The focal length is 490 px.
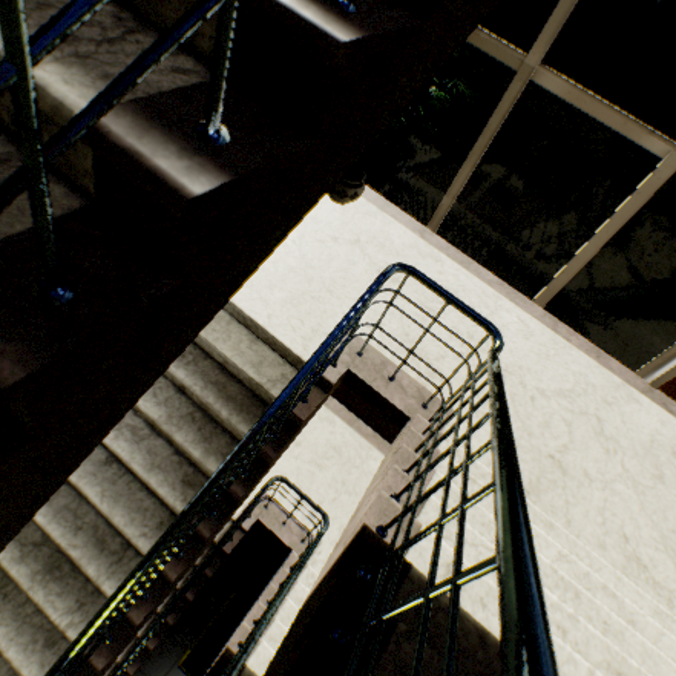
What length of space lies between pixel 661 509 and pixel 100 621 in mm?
3988

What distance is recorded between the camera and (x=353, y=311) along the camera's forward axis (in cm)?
296

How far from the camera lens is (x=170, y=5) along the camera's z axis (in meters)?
0.89

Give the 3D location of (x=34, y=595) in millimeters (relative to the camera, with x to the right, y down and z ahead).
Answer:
(-2037, 1722, 3317)

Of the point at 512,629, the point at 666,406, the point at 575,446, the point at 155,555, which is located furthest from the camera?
the point at 666,406

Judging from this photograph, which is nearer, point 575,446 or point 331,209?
point 575,446

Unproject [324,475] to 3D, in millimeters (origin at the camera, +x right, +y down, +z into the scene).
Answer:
(-202, 1938, 6996)

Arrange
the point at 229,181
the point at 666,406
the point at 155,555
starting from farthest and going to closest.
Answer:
the point at 666,406, the point at 155,555, the point at 229,181

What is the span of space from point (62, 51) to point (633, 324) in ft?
17.1

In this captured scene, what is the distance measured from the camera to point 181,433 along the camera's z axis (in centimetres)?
358

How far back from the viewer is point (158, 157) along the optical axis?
70cm

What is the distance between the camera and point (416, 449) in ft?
9.86

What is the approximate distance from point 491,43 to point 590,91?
920 mm

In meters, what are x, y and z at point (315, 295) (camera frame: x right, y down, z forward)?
(-0.20, -0.37, 4.11)

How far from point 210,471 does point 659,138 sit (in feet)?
14.0

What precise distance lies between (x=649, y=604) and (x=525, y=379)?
1769 mm

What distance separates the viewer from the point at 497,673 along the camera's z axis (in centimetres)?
179

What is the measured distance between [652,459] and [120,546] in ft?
14.0

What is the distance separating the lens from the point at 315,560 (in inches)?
247

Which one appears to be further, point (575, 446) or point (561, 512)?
point (575, 446)

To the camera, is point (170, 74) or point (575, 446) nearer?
point (170, 74)

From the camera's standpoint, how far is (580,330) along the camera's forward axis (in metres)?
5.13

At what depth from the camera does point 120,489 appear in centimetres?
355
